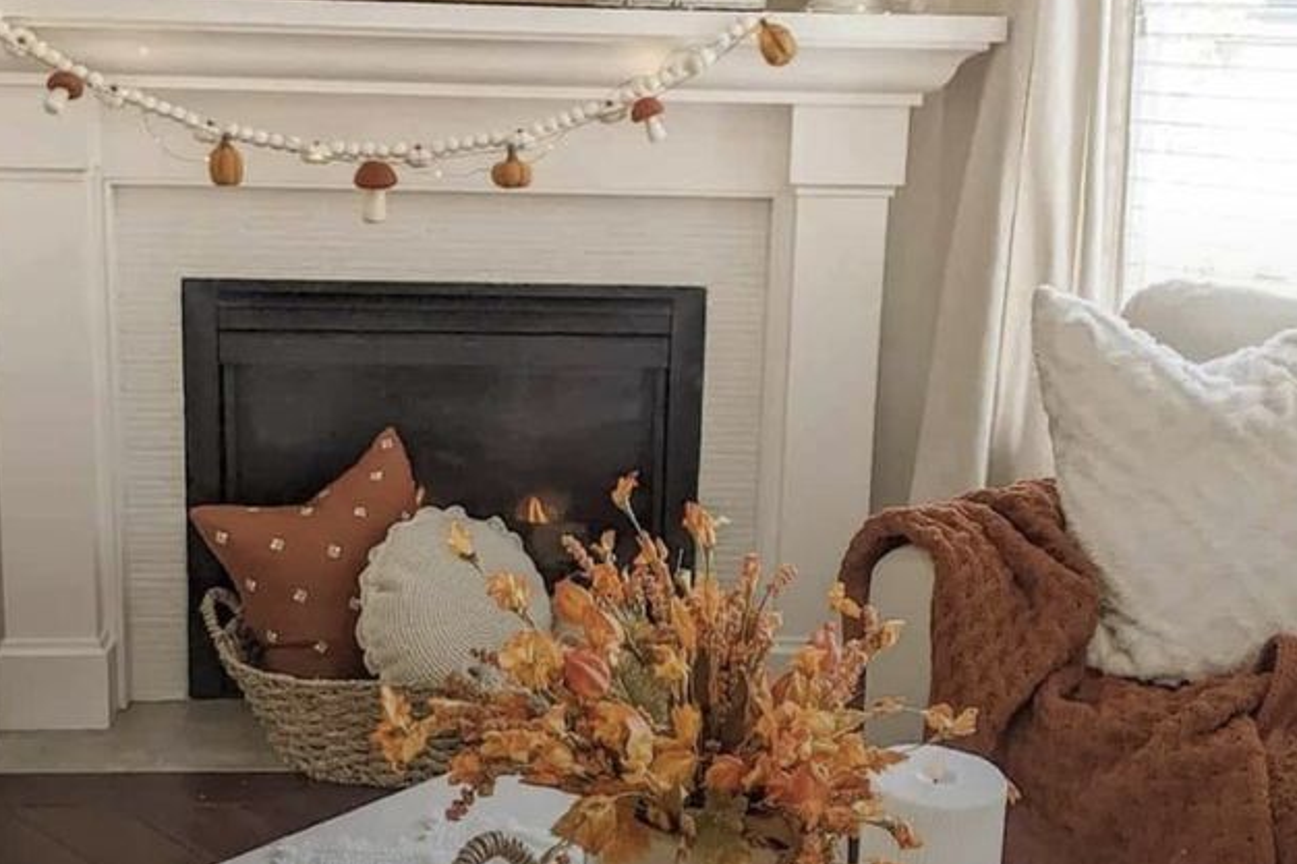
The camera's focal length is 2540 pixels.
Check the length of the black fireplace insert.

Estimated 0.77 m.

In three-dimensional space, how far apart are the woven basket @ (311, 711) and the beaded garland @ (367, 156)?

roughly 0.78 m

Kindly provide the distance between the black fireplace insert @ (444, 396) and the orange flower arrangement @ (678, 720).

About 1.86 m, straight-line.

